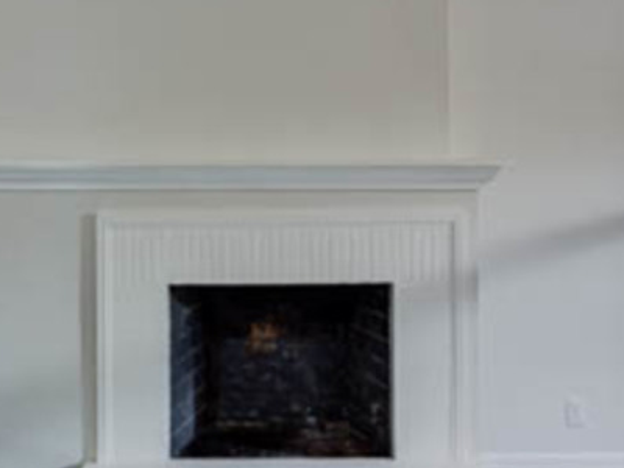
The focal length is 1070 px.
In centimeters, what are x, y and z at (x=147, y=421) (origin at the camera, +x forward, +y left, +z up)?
(376, 59, -67)

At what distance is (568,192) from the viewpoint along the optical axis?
4.21 metres

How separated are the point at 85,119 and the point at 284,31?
0.79m

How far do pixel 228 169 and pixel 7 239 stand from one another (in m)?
0.84

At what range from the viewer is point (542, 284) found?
4205 millimetres

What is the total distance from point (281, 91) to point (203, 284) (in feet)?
2.49

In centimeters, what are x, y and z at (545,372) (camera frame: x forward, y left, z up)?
(421, -90, -54)

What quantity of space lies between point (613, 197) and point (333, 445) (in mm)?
1445

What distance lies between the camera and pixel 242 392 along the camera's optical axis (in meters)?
4.07

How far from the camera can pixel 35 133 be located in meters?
3.86

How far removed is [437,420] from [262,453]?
2.11 ft

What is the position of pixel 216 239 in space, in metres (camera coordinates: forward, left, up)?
(3.78, 0.34, -0.02)

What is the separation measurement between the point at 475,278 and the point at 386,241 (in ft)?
1.12

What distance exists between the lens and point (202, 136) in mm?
3899

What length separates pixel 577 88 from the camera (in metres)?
4.20

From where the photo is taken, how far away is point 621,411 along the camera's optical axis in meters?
4.22

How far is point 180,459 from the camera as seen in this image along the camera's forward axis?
379 centimetres

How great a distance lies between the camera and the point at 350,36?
12.9ft
